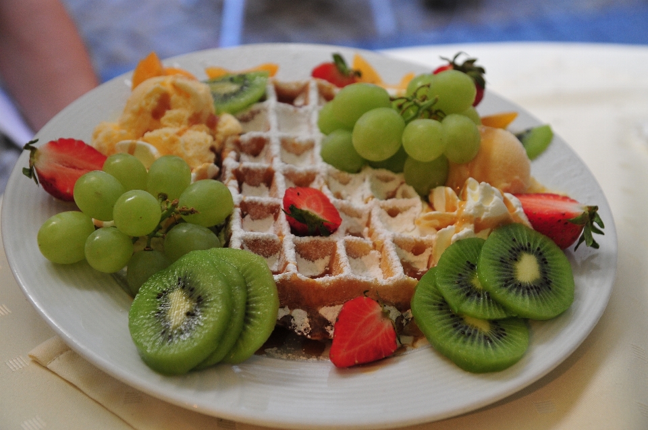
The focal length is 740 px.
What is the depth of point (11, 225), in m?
0.366
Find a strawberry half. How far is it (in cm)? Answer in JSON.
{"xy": [562, 219], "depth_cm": 37.6}
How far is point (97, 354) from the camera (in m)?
0.310
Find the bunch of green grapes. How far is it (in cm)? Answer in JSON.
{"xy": [136, 218], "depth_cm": 33.7}
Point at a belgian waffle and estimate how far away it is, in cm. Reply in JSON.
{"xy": [357, 199], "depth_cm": 42.1}
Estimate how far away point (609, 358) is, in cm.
35.6
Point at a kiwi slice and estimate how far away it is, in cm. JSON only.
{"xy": [181, 314], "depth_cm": 31.8}
